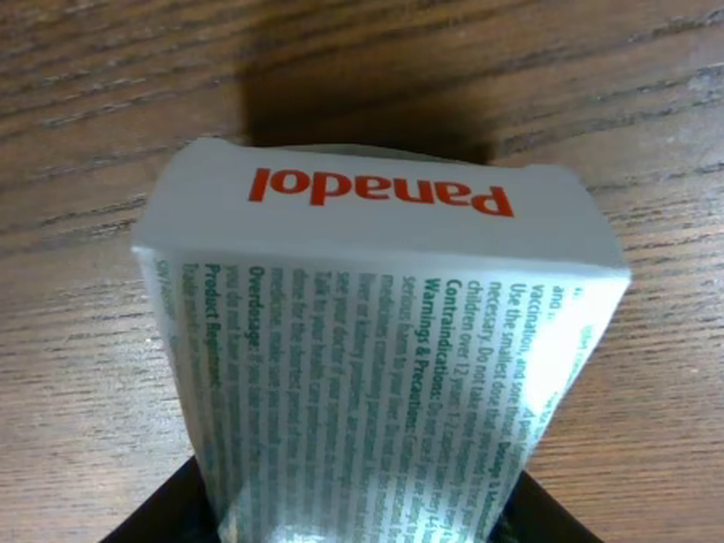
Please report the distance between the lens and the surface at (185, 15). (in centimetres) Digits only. 7.1
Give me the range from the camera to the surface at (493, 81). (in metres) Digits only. 0.073
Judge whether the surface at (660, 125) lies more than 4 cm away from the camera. yep
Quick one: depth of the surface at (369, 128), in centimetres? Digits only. 7.7
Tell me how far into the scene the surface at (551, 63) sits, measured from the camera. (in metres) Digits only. 0.071
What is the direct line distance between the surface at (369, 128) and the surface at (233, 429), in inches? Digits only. 1.8
